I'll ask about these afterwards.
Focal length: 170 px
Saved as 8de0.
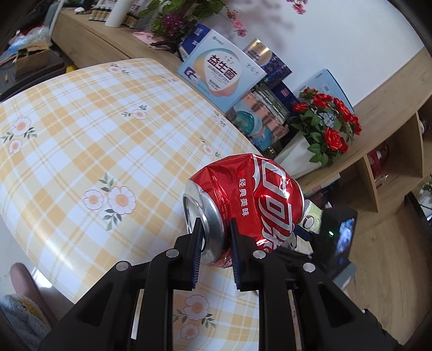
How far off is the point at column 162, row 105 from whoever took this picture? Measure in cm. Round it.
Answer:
34 cm
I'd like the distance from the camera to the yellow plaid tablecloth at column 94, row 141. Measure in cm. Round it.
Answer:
19 cm
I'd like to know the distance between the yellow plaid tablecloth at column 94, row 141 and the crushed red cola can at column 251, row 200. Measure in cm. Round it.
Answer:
23 cm
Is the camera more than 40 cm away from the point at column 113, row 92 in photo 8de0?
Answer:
No
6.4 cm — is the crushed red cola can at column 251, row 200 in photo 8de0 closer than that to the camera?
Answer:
No
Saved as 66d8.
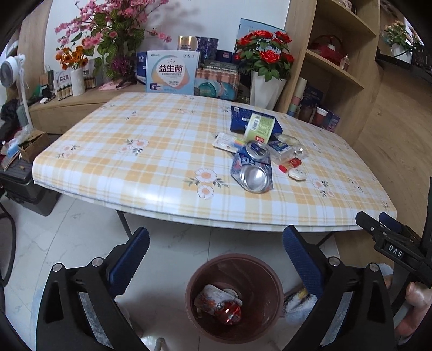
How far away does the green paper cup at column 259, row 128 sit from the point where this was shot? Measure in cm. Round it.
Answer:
34 cm
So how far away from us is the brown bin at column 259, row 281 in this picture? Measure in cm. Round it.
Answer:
45 cm
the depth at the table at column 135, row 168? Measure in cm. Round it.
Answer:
29 cm
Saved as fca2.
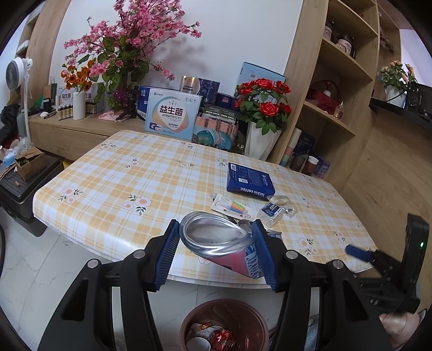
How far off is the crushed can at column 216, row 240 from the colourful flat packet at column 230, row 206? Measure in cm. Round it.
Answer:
31 cm
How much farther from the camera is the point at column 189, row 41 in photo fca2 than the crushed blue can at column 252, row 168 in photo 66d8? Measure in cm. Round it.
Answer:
49 cm
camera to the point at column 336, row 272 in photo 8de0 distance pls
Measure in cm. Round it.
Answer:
14 cm
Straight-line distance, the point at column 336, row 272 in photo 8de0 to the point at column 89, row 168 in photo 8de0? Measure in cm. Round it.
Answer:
34 cm
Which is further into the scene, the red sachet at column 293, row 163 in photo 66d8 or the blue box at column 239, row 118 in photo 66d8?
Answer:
The blue box
